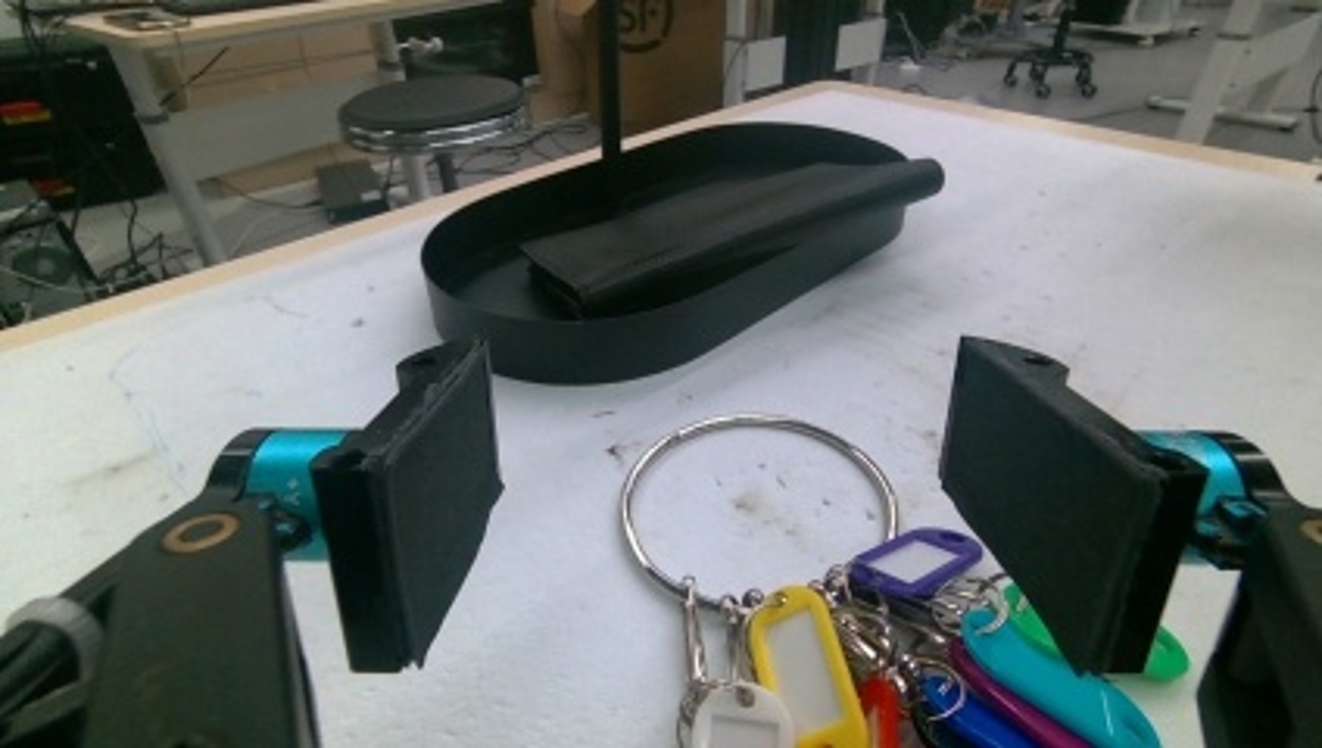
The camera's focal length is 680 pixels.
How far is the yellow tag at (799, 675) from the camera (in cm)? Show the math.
Physical span: about 1.9 cm
Endpoints: (768, 687), (844, 660)
Apparent span = sqrt((844 - 768)^2 + (687 - 660)^2) = 81 px
Depth = focal length * physical span / apparent span = 680 * 1.9 / 81 = 16.0 cm
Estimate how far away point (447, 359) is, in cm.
9.4
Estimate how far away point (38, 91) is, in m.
1.947
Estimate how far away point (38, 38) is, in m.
1.890
